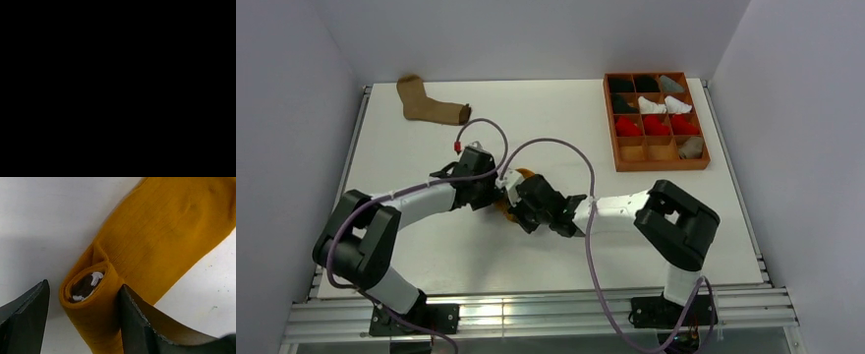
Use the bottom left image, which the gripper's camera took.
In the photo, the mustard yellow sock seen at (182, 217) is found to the right of the gripper.
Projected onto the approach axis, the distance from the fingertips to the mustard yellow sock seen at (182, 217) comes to 47 mm.
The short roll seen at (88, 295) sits 15 mm from the gripper's fingertips.
